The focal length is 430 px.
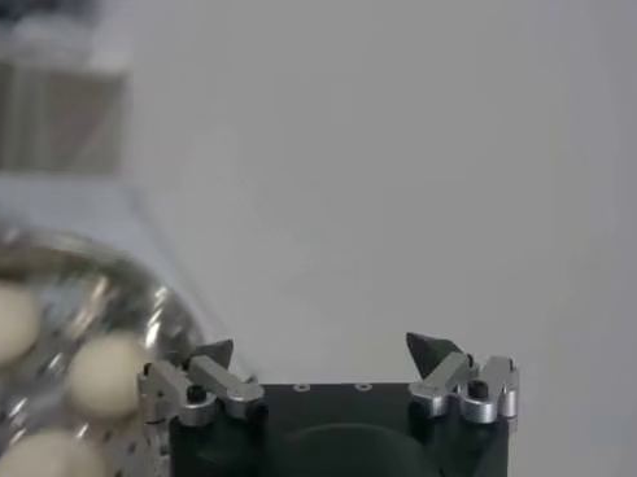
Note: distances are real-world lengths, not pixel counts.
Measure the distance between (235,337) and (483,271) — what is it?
41.3cm

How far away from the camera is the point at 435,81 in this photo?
0.434m

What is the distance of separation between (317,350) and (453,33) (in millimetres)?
399

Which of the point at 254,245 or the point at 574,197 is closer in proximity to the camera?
the point at 574,197

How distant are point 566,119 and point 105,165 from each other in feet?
2.992

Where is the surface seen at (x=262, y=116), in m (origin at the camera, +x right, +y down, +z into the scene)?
(-0.080, -0.173, 0.606)

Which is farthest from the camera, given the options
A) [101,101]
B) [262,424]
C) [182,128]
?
[101,101]

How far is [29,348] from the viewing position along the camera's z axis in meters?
0.373

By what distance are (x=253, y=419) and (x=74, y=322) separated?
1.170ft

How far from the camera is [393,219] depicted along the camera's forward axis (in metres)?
0.476

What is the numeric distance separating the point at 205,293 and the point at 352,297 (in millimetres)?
314

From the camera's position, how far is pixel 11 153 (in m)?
1.353

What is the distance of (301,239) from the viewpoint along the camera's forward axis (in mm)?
571

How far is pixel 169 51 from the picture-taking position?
0.758m

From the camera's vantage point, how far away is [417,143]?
0.452 m

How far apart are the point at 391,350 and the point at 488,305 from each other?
0.418ft

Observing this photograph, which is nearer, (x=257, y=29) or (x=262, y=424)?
(x=262, y=424)

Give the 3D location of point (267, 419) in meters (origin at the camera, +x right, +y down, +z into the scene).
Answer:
(-0.017, 0.062, 0.143)

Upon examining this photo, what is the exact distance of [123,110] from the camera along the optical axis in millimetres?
882

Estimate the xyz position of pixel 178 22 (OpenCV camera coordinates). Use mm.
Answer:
(-243, -374, 734)

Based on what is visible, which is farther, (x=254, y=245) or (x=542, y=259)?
(x=254, y=245)

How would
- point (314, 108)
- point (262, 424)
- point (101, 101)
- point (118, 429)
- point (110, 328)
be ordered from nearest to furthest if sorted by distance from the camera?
point (262, 424)
point (118, 429)
point (110, 328)
point (314, 108)
point (101, 101)

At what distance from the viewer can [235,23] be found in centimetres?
63.5
